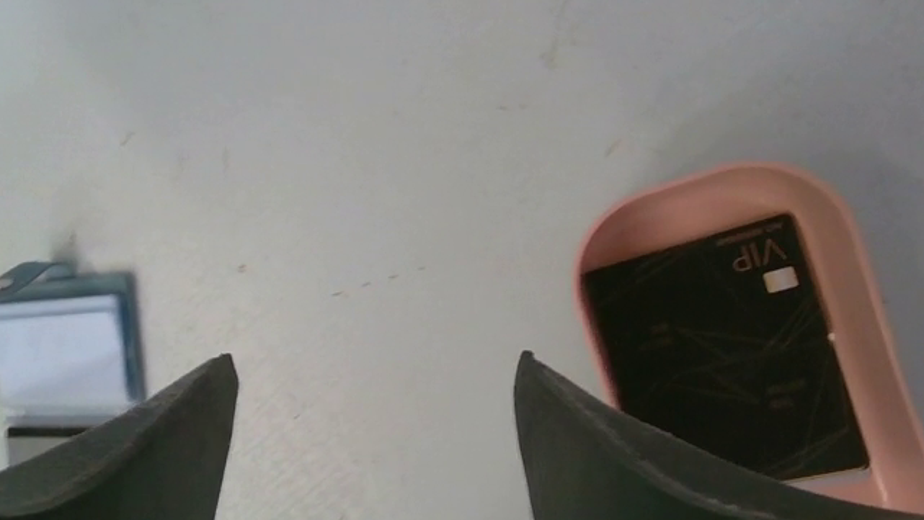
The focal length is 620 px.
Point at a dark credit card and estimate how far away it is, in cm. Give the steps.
Position in the image: (717, 339)
Edges: (619, 401), (832, 338)
Size in pixels = sqrt((832 - 619)^2 + (401 - 338)^2) = 222 px
Real size ≈ 8.9 cm
Distance = focal length * real size / size in pixels = 620 * 8.9 / 222 = 24.9 cm
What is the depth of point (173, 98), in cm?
34.6
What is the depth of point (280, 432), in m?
0.338
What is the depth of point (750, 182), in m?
0.247
